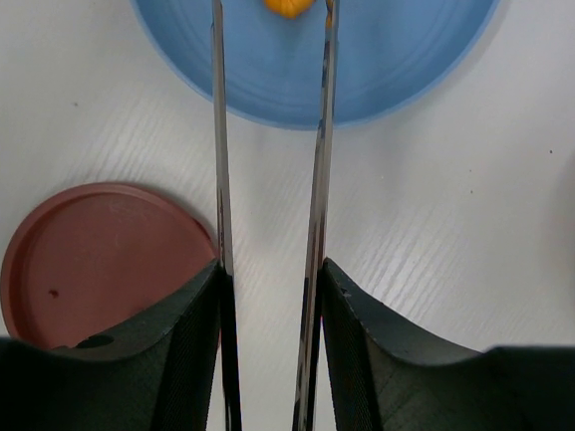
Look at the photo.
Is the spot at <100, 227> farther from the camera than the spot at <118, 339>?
Yes
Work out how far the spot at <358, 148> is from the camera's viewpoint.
Approximately 23.1 cm
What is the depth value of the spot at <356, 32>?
Approximately 21.8 cm
